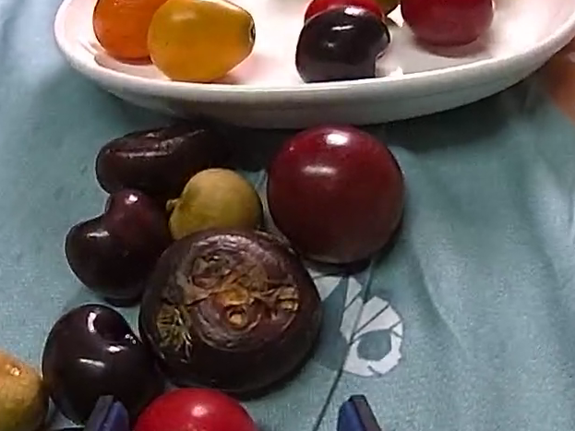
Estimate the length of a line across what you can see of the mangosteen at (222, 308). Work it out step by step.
True size ≈ 4.4 cm
Edge pixels: (148, 291), (320, 331)
Size in pixels = √((320 − 148)² + (331 − 291)²) = 177 px
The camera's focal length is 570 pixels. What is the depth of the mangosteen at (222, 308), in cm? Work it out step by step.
Distance from the camera = focal length × true size ÷ size in pixels = 570 × 4.4 ÷ 177 = 14.2 cm
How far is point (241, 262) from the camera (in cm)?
14.3
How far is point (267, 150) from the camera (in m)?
0.20
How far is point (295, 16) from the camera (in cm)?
26.2
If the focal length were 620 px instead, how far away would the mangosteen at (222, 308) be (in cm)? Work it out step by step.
Distance from the camera = focal length × true size ÷ size in pixels = 620 × 4.4 ÷ 177 = 15.4 cm
